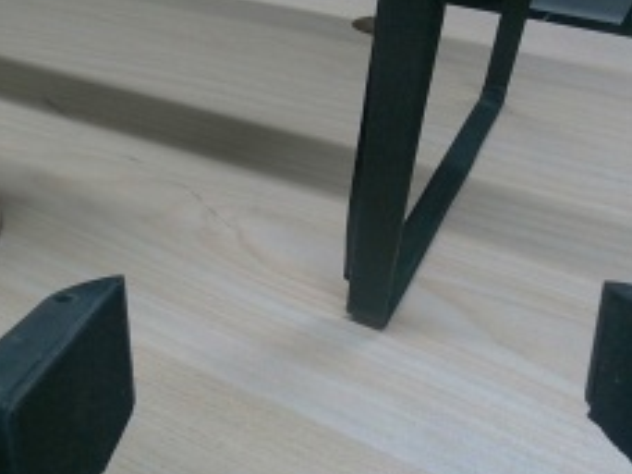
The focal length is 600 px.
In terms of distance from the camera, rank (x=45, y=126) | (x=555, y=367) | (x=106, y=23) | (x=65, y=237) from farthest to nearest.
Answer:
1. (x=106, y=23)
2. (x=45, y=126)
3. (x=65, y=237)
4. (x=555, y=367)

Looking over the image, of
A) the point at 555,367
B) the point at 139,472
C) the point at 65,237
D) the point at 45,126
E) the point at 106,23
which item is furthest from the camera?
the point at 106,23

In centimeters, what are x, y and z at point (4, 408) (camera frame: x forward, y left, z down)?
(3.1, 1.6, 0.9)

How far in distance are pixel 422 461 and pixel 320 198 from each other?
77 mm

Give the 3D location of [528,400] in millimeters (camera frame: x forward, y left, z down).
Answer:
(100, -36, 28)

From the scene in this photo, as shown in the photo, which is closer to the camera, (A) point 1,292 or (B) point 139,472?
(B) point 139,472

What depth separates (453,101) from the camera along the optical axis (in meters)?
0.208

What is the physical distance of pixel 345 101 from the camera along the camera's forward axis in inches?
8.00

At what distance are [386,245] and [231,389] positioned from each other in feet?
0.115

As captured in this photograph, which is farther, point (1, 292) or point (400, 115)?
point (1, 292)

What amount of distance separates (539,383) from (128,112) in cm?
14.2

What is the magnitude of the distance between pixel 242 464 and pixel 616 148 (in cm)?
15.2

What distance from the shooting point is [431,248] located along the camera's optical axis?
135 mm

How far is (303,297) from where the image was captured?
119 mm

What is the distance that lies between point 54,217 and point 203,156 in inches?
1.75

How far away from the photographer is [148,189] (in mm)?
149

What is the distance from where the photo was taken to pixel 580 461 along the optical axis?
9.1cm

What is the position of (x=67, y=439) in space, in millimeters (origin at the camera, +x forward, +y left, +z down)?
(37, 16, 13)

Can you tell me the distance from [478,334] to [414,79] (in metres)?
0.053

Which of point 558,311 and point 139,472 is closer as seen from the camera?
point 139,472

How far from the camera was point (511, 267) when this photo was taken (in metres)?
0.131

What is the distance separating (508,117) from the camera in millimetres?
198

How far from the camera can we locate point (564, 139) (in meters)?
0.187
